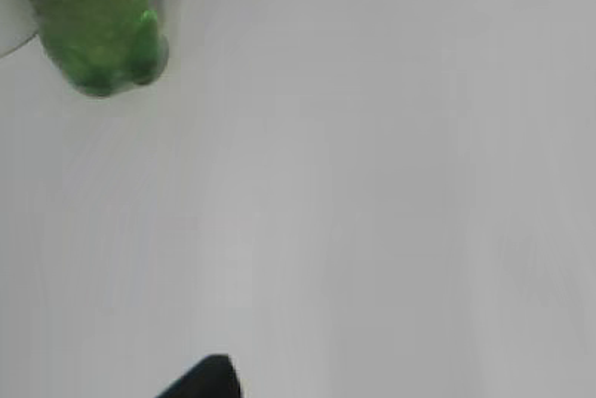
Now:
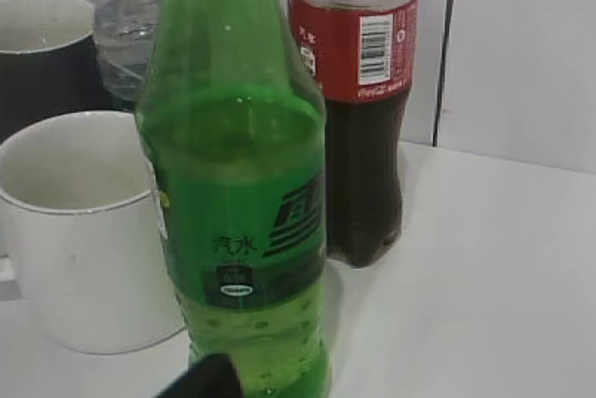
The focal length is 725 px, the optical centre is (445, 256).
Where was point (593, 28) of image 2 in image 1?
out of view
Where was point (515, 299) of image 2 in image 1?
out of view
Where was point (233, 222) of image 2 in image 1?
out of view
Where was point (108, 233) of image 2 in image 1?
out of view
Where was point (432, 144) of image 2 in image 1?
out of view
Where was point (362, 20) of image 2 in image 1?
out of view
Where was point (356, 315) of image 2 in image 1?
[177, 3]
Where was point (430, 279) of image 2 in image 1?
out of view
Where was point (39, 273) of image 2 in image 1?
out of view
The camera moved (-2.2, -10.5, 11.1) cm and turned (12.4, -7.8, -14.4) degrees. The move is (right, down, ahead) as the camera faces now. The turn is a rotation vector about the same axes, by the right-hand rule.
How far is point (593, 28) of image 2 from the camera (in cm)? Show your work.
Match in image 1: out of view, so can't triangulate
Depth ≈ 40.5 cm
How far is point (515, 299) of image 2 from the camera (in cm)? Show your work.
Match in image 1: out of view, so can't triangulate
Depth ≈ 36.7 cm
